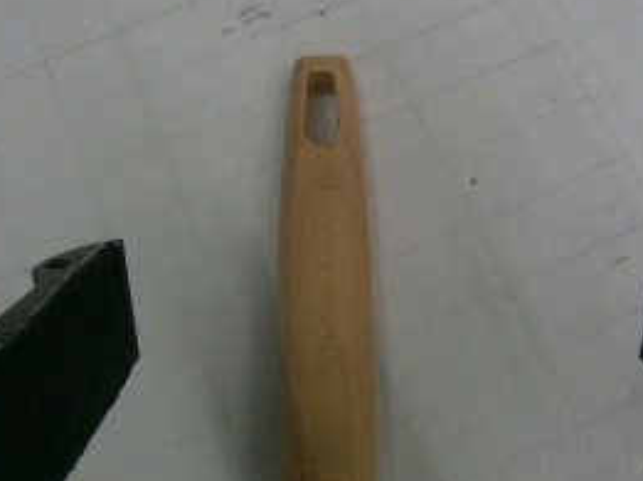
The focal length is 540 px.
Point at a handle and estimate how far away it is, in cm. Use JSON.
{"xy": [323, 230], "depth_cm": 13.3}
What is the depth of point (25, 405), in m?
0.065
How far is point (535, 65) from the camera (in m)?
0.154
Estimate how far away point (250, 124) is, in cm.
15.2
